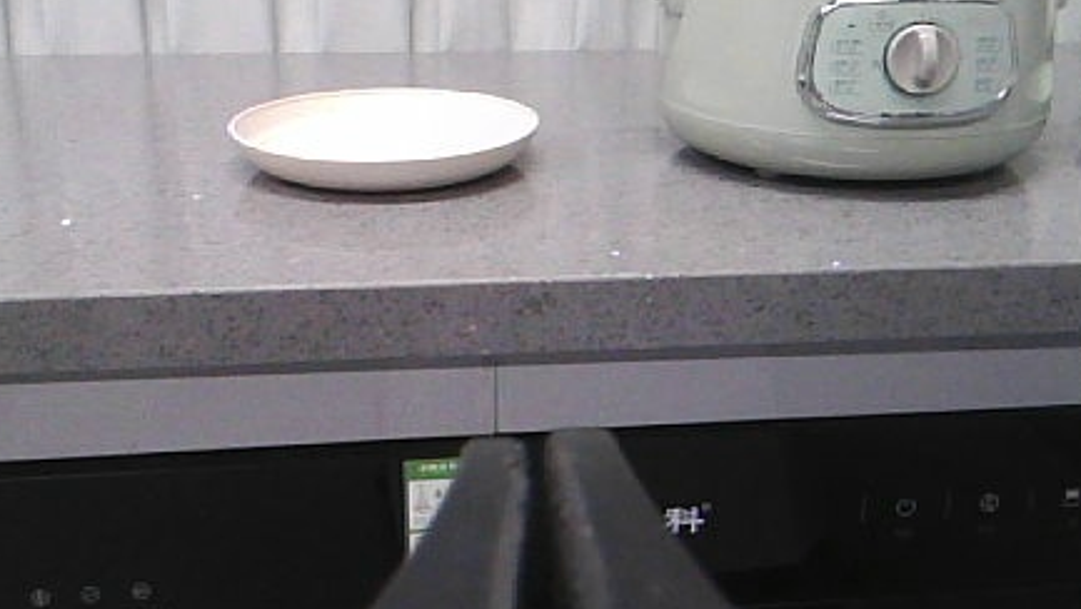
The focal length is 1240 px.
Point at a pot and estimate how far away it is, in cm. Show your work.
Location: (850, 71)
Edges: (666, 59), (1050, 56)
Size in the image = √((1050 − 666)² + (59 − 56)²) = 384 px
Actual size ≈ 22.2 cm
Distance = focal length × actual size / size in the image = 1240 × 22.2 / 384 = 71.7 cm
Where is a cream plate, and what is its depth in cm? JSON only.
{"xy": [378, 133], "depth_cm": 83.6}
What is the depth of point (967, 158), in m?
0.71
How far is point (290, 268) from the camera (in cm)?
60.6
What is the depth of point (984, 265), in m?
0.61
